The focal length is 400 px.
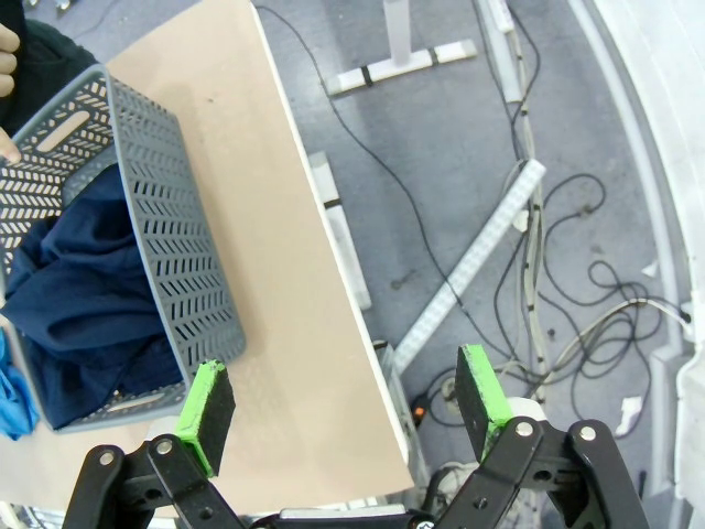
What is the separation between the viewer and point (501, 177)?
3.903ft

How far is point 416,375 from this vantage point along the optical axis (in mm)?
1290

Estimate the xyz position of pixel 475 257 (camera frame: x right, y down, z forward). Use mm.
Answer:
(382, -54, 1212)

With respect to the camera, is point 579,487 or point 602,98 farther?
point 602,98

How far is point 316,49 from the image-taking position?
4.095 feet

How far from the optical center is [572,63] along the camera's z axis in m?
1.101

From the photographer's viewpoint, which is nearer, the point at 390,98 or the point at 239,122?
the point at 239,122

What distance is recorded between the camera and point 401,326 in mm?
1291

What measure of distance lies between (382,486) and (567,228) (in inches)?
42.73

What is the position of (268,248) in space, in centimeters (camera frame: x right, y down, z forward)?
(-8.1, -2.5, 38.0)

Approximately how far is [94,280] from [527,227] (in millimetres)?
1190

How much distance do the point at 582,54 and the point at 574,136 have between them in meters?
0.323

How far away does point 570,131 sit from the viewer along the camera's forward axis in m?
1.131

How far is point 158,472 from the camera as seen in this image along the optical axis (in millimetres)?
79

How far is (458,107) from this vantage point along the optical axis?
1.191m

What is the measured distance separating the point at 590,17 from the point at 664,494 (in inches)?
75.10

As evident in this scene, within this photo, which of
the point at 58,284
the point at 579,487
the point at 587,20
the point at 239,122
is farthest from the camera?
the point at 587,20

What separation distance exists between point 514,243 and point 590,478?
48.35 inches

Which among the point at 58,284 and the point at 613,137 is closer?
the point at 58,284

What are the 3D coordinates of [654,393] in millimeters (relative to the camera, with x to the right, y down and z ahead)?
(1107, 437, 1126)

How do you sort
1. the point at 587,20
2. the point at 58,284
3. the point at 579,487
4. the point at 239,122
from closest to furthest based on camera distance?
the point at 579,487 < the point at 58,284 < the point at 239,122 < the point at 587,20

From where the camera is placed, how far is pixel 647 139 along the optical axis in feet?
3.415

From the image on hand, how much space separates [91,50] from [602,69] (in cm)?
209.7
